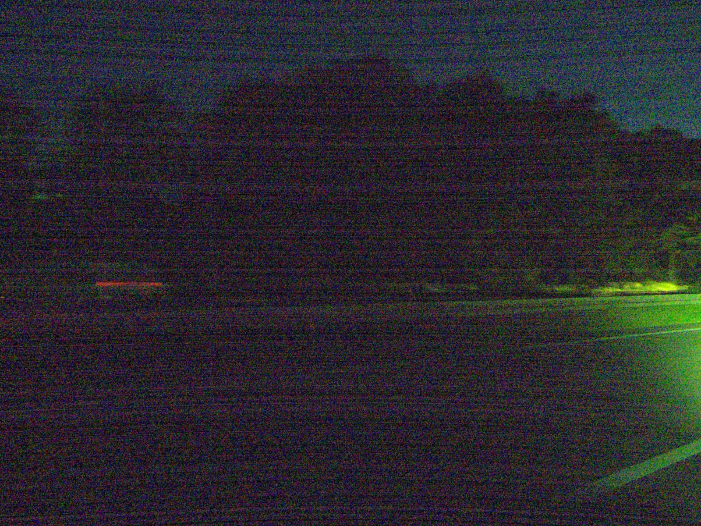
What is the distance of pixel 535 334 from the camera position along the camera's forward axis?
9.20 m

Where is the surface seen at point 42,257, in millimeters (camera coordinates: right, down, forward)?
(-22790, -360, 31950)

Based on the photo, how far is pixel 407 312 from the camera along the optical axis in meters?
8.10

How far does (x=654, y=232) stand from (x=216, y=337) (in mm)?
54183

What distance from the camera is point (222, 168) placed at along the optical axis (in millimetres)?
54363

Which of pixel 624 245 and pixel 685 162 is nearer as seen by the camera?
pixel 624 245

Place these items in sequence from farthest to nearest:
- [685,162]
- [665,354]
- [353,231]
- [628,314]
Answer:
1. [685,162]
2. [353,231]
3. [628,314]
4. [665,354]

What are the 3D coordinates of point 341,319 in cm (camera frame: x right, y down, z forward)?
(-17, 92, 734)

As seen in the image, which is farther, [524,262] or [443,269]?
[524,262]

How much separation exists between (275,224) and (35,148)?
194 ft

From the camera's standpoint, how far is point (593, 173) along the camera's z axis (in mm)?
36453

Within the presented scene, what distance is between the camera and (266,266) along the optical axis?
114ft

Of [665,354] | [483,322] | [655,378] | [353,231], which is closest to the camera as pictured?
[655,378]

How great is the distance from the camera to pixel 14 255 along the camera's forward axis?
106ft

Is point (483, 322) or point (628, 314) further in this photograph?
point (628, 314)

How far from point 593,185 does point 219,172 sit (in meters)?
42.5

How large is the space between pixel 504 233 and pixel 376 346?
38.1 m

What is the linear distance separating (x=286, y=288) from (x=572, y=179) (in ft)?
87.1

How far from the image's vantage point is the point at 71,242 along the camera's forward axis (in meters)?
34.7

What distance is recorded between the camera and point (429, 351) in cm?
749

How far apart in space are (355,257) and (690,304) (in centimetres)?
2339

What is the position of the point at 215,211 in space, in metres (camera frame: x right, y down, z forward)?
(-17.69, -6.54, 56.64)

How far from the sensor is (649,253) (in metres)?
50.1
